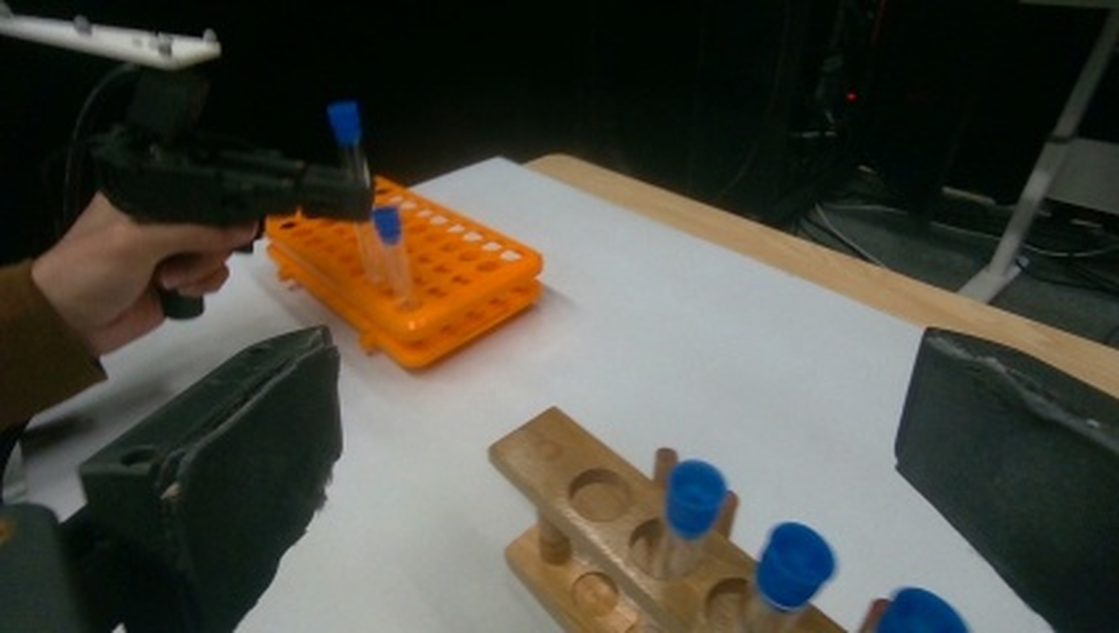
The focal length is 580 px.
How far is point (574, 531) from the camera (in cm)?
19.5
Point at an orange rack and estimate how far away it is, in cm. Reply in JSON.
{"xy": [476, 270], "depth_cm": 40.6}
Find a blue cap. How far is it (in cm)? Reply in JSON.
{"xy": [798, 560], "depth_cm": 14.1}
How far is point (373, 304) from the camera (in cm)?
37.6
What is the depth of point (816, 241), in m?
1.766
